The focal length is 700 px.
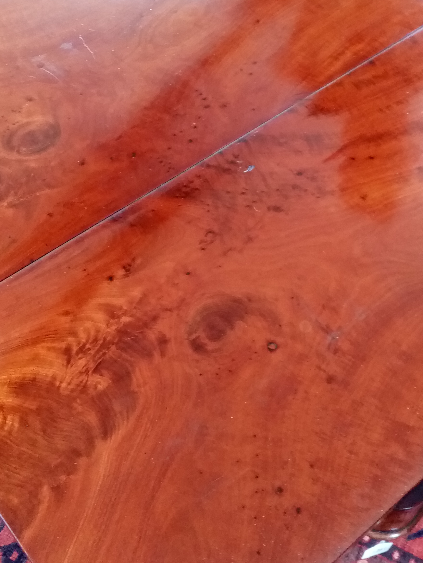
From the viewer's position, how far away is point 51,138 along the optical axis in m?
1.01

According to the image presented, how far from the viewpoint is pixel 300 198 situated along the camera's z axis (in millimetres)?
943

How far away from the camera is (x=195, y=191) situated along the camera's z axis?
3.13 feet

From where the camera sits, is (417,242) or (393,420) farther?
(417,242)

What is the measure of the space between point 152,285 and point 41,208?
0.20 metres

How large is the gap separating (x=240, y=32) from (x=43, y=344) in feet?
2.04

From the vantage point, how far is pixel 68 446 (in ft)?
2.45

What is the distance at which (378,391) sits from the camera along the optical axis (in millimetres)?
779

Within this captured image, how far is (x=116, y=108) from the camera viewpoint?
3.41 feet

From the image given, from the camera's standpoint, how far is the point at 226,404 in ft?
2.54

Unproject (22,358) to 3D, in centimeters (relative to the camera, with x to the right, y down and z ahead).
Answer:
(-22, 9, 81)

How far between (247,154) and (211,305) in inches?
10.1

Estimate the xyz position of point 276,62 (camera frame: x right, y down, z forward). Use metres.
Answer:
(0.10, -0.35, 1.09)

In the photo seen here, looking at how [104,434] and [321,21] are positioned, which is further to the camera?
[321,21]

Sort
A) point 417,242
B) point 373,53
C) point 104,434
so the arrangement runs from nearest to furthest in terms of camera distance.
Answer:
point 104,434
point 417,242
point 373,53

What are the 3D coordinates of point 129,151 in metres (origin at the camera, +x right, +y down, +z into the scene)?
(-0.12, -0.19, 0.99)

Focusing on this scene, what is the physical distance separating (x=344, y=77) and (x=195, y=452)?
637mm

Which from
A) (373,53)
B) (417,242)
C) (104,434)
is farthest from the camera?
(373,53)

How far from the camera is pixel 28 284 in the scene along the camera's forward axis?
2.87 ft

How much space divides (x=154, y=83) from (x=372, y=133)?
34cm

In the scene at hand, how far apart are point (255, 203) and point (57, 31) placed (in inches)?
18.8

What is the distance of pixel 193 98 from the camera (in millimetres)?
1051

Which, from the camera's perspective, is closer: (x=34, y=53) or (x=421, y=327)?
(x=421, y=327)
